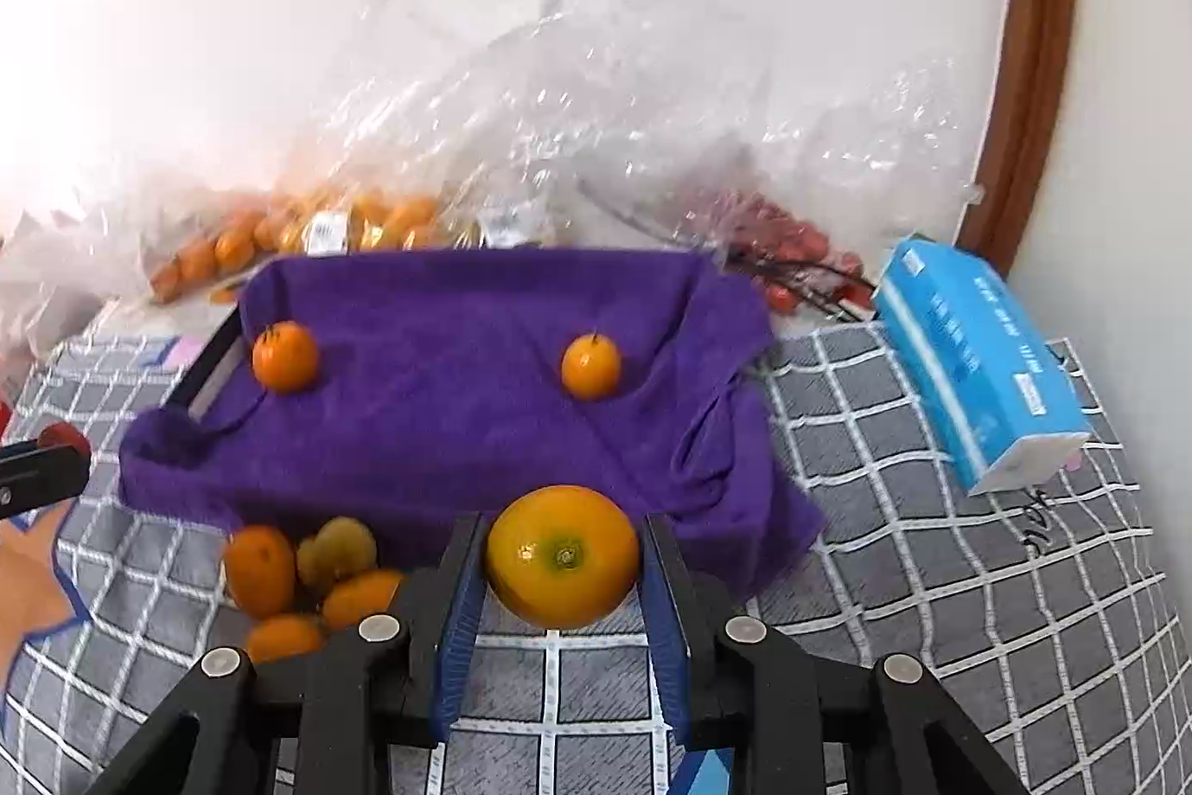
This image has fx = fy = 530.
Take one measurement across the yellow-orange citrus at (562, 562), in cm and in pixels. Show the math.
Actual size ≈ 3.0 cm
Endpoints: (562, 485), (562, 630)
Size in the image = 630 - 485 = 145 px
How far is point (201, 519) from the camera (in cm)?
23.3
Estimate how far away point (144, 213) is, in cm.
31.9
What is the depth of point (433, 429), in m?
0.28
